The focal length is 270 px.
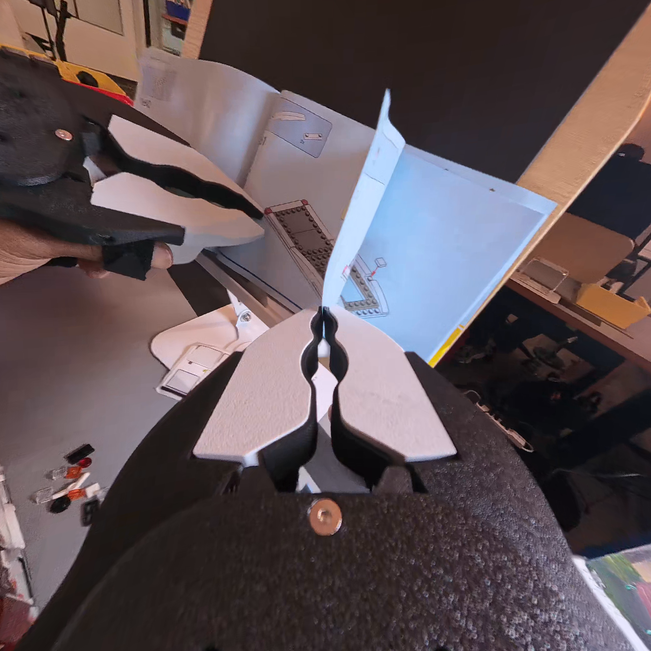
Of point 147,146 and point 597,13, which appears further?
point 147,146

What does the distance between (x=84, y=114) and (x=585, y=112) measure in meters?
0.238

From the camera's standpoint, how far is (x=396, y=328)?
0.160 m

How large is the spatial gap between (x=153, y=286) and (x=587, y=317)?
4.912 feet

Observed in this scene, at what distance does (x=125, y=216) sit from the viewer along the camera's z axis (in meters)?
0.135

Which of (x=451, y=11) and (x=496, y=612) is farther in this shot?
(x=451, y=11)

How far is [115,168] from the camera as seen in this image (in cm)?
15.9

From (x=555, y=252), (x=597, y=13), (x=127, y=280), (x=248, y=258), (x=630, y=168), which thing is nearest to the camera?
(x=597, y=13)

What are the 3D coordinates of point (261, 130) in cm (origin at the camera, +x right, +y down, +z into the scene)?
(-4.8, -14.5, 20.3)

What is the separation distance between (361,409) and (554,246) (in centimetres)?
150.0

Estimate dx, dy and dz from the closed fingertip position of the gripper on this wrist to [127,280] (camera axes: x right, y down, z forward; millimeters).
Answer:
(-301, -61, 273)

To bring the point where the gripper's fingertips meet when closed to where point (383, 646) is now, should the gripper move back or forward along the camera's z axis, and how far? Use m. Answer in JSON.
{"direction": "back", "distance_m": 0.108}

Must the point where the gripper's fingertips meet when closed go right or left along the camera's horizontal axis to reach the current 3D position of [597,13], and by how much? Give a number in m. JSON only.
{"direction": "right", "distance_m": 0.113}

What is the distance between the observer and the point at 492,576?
4.3 centimetres

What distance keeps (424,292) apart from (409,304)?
0.034 ft

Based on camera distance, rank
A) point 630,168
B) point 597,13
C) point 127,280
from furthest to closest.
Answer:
point 630,168 > point 127,280 > point 597,13

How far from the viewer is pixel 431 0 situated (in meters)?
0.143

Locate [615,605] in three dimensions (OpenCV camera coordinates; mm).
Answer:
(256, 247, 241)

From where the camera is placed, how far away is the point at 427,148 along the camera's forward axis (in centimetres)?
14.8

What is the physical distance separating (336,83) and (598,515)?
75.84 inches

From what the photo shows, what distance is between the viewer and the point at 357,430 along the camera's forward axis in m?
0.069

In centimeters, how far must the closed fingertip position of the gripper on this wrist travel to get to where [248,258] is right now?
9.8

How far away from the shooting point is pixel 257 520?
0.161ft

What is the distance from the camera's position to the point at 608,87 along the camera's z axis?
111 millimetres

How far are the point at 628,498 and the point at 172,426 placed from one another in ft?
7.152

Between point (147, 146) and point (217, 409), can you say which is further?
point (147, 146)

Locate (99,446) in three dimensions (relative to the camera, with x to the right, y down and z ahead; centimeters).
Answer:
(-20.5, 11.0, 24.9)
